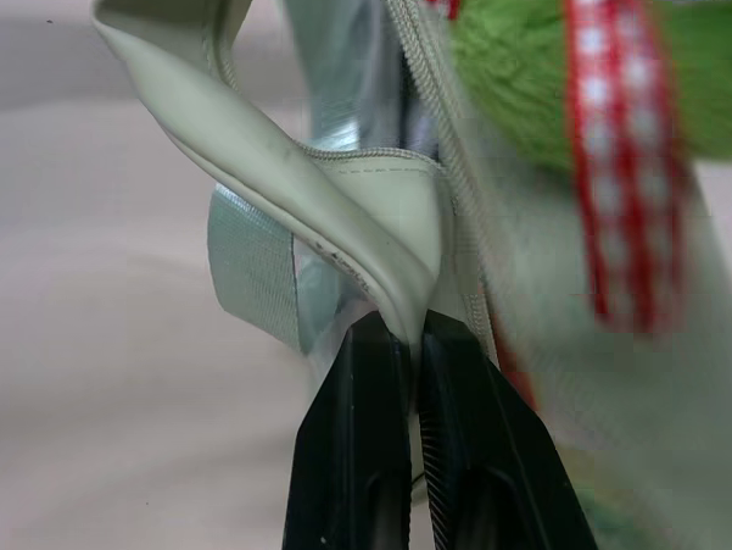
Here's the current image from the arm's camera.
camera depth of the surface at (95, 451) (metres) = 0.186
the surface at (261, 368) to the surface at (496, 389) depth separation (metres) = 0.142
the surface at (423, 434) camera range (metres) = 0.080
camera-to-surface at (87, 475) distance (metres) = 0.181
the surface at (364, 264) camera range (metres) = 0.084
the surface at (51, 498) camera distance (metres) = 0.175
point-to-point distance the surface at (261, 368)–the surface at (95, 451) (metres) = 0.072
